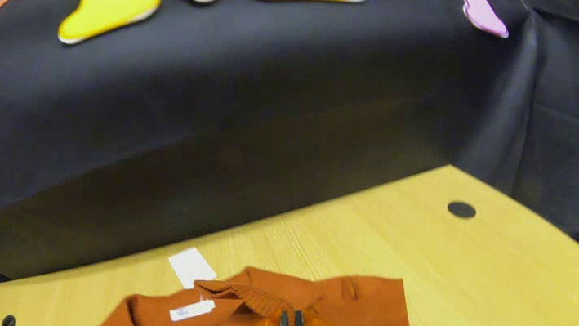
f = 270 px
worktop in view: yes
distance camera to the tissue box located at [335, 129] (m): can't see any tissue box
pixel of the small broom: can't see any small broom
